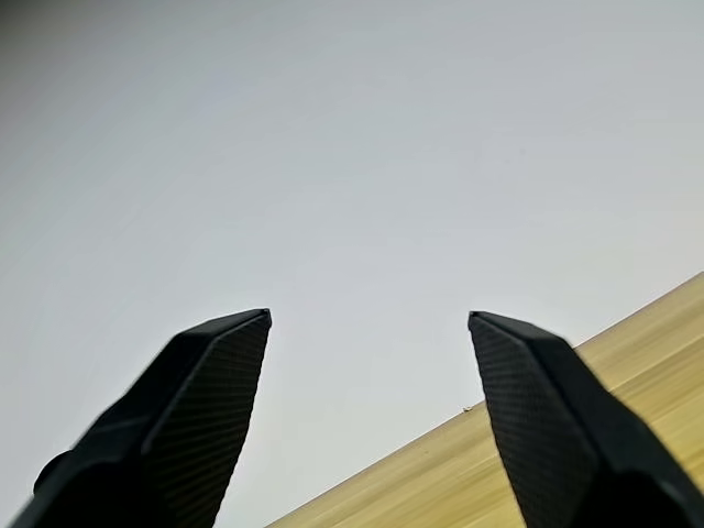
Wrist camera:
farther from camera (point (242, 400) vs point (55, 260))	Point (55, 260).
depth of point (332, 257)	77.8 centimetres.
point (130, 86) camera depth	81.5 centimetres.
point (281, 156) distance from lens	78.4 centimetres.
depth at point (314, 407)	78.6 centimetres.
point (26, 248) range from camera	84.8 centimetres.
